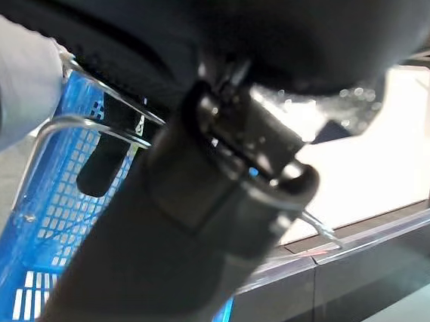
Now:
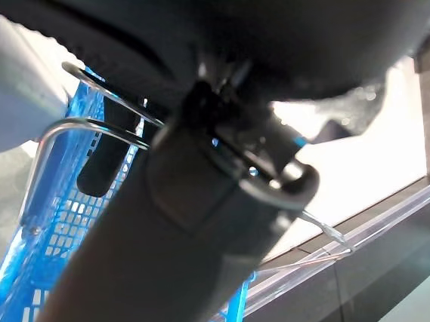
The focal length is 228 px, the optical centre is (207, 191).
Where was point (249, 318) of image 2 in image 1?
hidden
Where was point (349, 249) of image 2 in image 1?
[334, 256]
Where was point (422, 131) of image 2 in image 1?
out of view
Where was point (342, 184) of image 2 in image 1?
[342, 192]
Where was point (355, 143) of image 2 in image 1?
[363, 154]
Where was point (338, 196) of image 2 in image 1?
[335, 203]
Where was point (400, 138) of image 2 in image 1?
[410, 157]
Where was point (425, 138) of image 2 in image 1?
out of view
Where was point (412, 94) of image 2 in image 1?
out of view
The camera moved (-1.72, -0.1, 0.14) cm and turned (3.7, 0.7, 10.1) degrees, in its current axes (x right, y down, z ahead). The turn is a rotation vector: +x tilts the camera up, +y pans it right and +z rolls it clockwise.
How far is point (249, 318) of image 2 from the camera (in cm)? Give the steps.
In image 1: hidden, so can't triangulate
Depth by eye ≈ 53.9 cm
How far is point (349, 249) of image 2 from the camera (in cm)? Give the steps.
In image 1: (334, 256)
Lens distortion: small
Corrected for the turn = (334, 256) rotated by (-3.7, -0.7, -10.1) degrees = (343, 248)
Shift in x = 343 − 349 = -6 px, too small to triangulate
Depth by eye ≈ 65.8 cm
